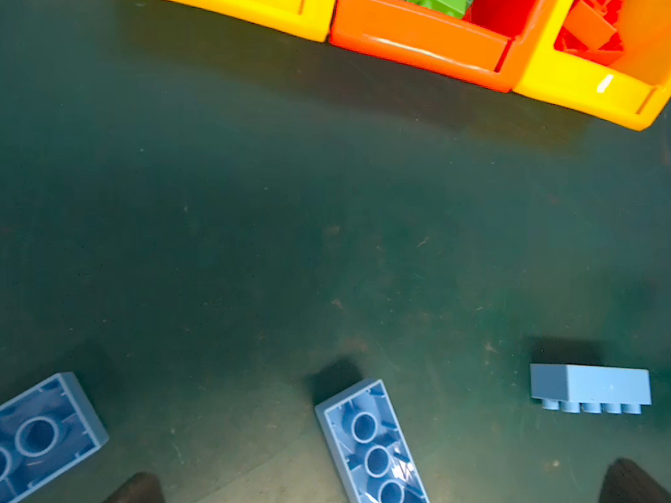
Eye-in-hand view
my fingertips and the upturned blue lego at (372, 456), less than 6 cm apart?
No.
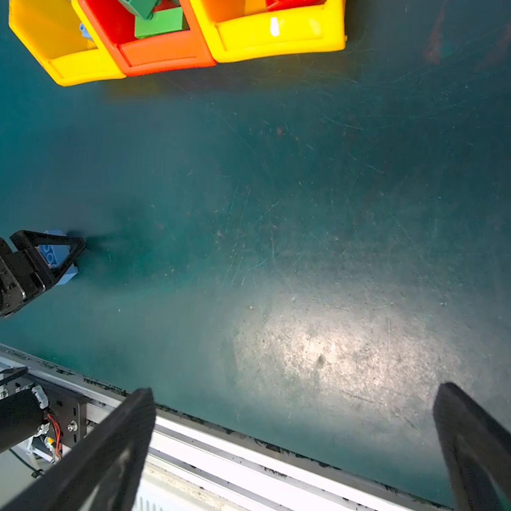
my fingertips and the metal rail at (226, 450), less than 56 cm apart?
Yes.
